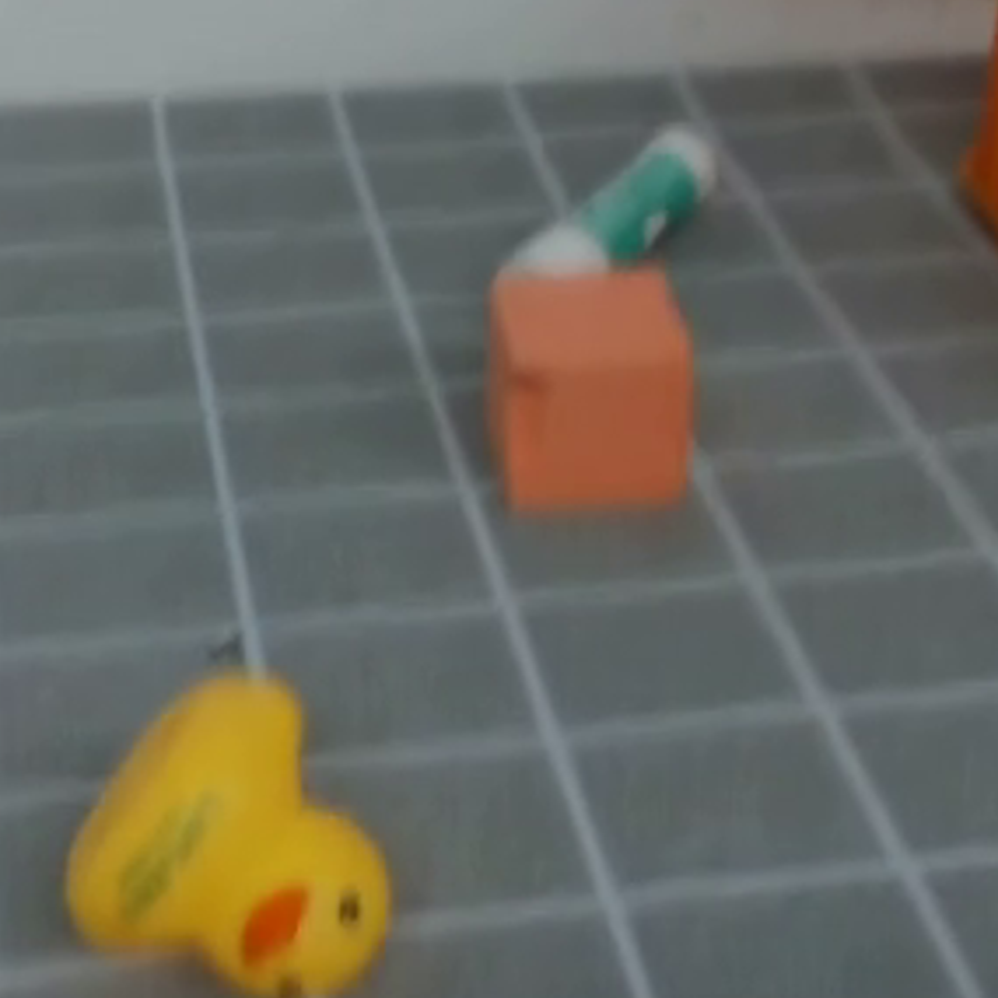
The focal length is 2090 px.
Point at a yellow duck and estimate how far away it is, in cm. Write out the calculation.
Pixel: (204, 852)
Opposite edges: (106, 789), (388, 873)
Apparent size = sqrt((388 - 106)**2 + (873 - 789)**2) = 294 px
True size ~ 4.5 cm
Distance = focal length * true size / apparent size = 2090 * 4.5 / 294 = 32.0 cm
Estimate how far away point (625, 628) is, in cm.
40.0
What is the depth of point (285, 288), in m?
0.52
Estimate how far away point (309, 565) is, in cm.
41.8
